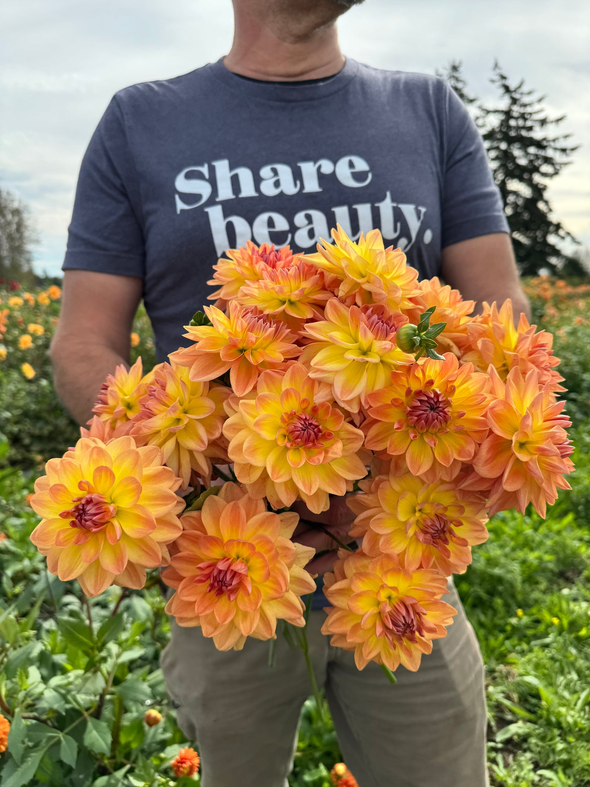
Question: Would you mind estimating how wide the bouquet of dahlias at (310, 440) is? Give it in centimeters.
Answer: Around 42.5 cm.

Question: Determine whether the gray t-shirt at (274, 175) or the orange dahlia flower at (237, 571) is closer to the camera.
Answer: The orange dahlia flower.

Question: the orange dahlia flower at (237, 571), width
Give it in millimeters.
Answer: Around 124 mm.

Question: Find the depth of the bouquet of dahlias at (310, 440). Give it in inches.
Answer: Around 22.3 in.

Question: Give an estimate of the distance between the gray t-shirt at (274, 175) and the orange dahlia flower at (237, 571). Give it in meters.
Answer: Around 0.656 m.

